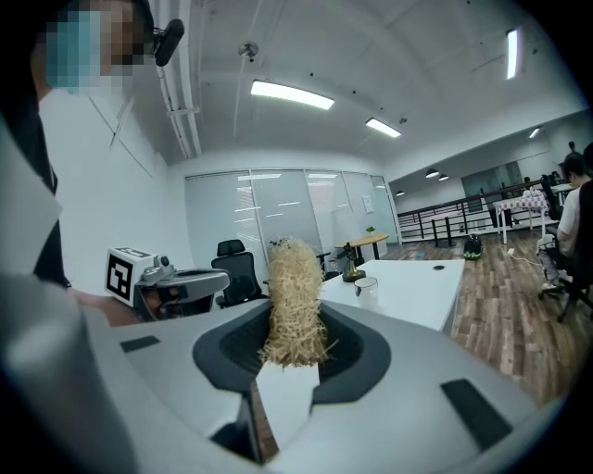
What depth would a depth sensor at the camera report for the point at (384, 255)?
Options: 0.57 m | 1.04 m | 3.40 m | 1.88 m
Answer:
3.40 m
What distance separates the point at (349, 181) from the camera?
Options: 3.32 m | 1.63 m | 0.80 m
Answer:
3.32 m
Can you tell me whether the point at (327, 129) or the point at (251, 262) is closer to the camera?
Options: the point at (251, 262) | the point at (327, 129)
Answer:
the point at (251, 262)
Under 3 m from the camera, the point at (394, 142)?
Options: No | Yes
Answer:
No
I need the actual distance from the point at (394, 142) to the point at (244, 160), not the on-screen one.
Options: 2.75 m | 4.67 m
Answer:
4.67 m
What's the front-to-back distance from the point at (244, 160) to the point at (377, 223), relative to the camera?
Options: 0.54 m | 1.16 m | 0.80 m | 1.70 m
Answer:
1.16 m
